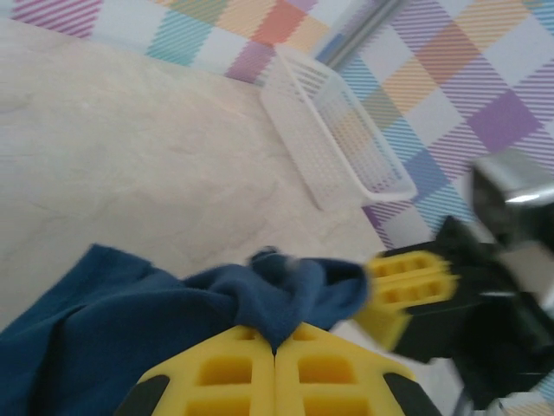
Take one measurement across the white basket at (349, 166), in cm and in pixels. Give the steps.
Real size ~ 31.3 cm
Opposite edges: (276, 52), (370, 202)
Apparent size = sqrt((370 - 276)**2 + (202 - 52)**2) = 177 px
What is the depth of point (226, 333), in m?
0.080
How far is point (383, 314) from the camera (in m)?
0.186
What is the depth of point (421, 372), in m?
0.550
